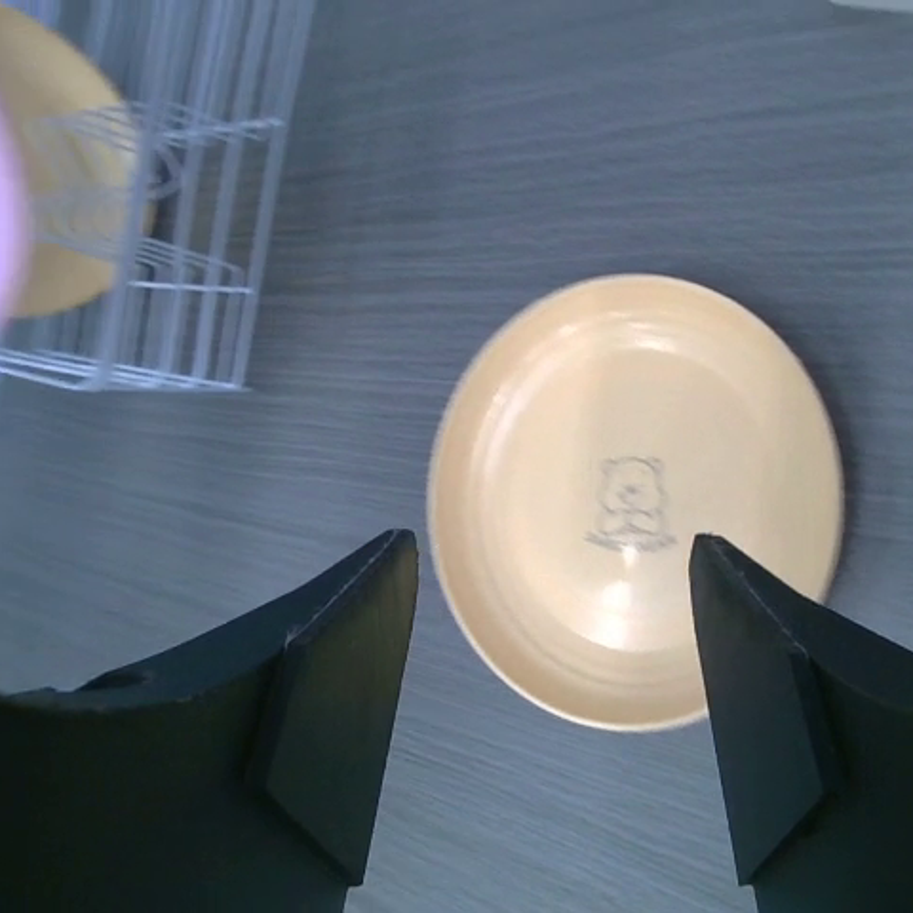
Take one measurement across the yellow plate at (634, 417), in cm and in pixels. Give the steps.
Real span ≈ 19.4 cm
Opposite edges: (476, 648), (782, 342)
Apparent span = √((782 − 476)² + (648 − 342)²) = 433 px
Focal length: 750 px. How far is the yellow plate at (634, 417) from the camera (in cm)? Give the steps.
Distance from the camera = focal length × real span / apparent span = 750 × 19.4 / 433 = 33.6 cm
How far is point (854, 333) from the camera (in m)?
0.301
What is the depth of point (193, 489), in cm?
51.7
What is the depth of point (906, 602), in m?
0.284
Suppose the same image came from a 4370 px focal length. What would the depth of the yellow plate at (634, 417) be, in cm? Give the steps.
Distance from the camera = focal length × real span / apparent span = 4370 × 19.4 / 433 = 195.8 cm
